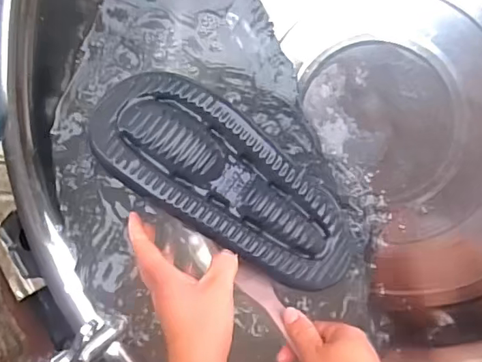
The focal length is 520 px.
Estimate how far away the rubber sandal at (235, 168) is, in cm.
48.8
